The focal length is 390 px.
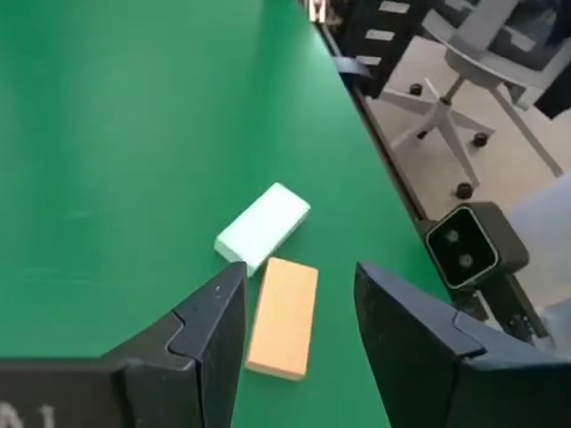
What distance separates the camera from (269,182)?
0.280 m

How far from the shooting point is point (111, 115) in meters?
0.275

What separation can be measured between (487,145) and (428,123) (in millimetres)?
382

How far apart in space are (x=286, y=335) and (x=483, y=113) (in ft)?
6.609

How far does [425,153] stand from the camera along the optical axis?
5.234 feet

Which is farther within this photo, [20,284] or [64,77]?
[64,77]

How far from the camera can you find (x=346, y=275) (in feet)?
0.823

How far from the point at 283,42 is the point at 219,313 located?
1.236 feet

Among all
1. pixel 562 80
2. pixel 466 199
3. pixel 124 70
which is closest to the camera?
pixel 124 70

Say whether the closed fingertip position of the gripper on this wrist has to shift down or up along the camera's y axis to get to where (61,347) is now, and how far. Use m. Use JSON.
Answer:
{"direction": "down", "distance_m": 0.045}

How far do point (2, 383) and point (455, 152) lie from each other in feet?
5.624

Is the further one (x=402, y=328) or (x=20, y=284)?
(x=20, y=284)

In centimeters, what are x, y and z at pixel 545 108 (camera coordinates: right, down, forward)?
(73.1, -29.7, 112.0)

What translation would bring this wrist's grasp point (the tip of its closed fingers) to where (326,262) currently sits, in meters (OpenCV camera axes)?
(0.022, 0.011, 0.142)

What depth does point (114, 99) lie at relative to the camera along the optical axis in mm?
286

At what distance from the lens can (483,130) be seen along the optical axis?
5.451ft

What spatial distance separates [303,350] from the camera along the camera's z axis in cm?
19.5

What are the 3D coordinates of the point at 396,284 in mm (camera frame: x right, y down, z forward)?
(25, 16, 90)

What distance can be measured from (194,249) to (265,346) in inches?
3.00

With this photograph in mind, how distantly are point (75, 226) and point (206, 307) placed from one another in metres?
0.179

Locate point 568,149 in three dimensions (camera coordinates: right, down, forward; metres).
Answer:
(1.332, -0.306, 1.879)

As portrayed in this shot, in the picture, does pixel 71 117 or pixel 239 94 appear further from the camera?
pixel 239 94

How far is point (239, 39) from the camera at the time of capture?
1.237ft

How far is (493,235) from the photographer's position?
0.758 ft

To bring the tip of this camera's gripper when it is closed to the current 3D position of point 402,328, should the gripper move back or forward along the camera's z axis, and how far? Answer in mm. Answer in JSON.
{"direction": "back", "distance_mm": 33}

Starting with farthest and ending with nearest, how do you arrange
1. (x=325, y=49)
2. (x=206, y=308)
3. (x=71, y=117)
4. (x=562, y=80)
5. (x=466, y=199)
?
1. (x=466, y=199)
2. (x=562, y=80)
3. (x=325, y=49)
4. (x=71, y=117)
5. (x=206, y=308)

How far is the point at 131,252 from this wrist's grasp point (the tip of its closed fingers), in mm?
144
